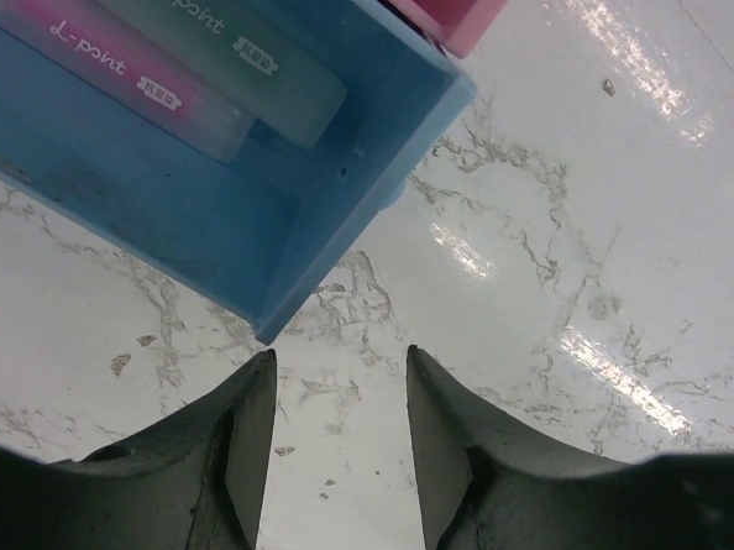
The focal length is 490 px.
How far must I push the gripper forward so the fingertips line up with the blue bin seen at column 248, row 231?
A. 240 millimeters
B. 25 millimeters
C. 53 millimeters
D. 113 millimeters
B. 25 millimeters

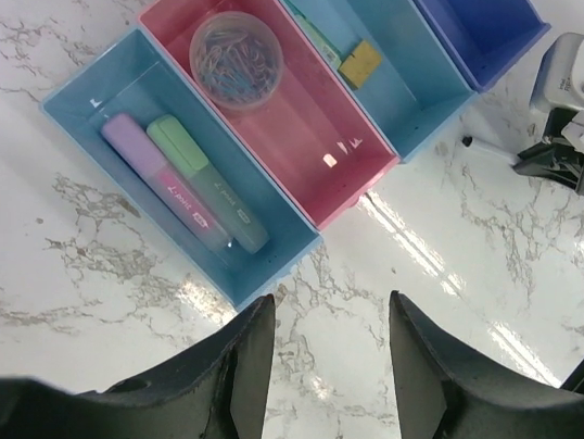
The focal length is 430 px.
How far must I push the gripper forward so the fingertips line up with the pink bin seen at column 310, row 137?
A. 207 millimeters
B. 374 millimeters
A. 207 millimeters

